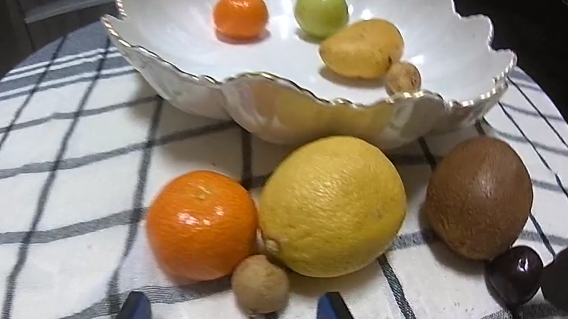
### The lemon at pixel 334,201 is how far from the small tan fruit at pixel 258,280 in cm? Leave out the unit.
3.9

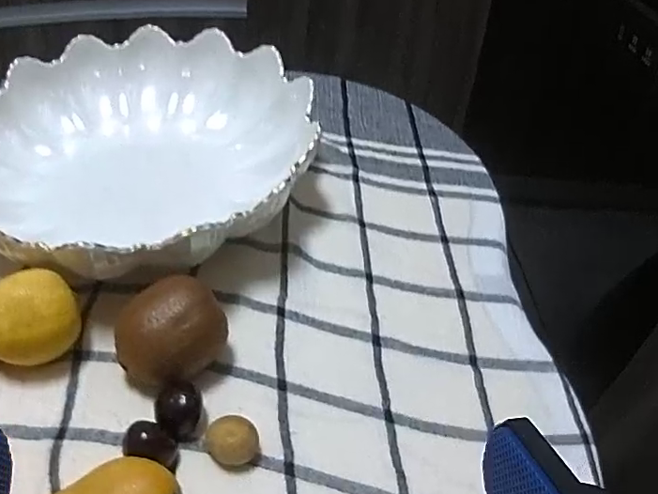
### The white scalloped bowl at pixel 104,162 is how far from the dishwasher at pixel 631,81 in cm? Leave out the unit.
52.3

